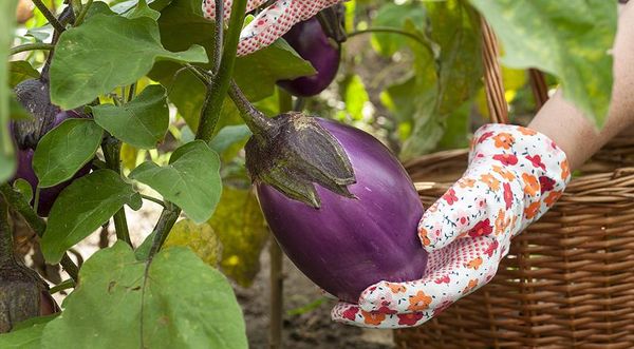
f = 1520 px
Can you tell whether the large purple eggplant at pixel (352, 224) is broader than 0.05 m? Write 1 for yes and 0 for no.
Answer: 1
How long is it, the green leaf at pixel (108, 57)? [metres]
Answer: Roughly 0.100 m.
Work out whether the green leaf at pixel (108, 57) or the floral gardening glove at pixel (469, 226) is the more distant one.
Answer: The floral gardening glove.
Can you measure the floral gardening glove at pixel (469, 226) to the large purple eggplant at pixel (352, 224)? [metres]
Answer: Roughly 0.129 m.
